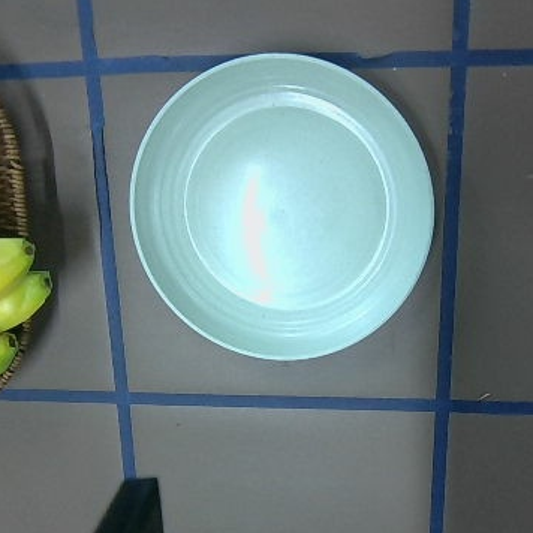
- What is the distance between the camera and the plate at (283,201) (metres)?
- The depth is 0.469 metres.
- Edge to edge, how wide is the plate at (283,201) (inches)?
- I'd say 7.8 inches.
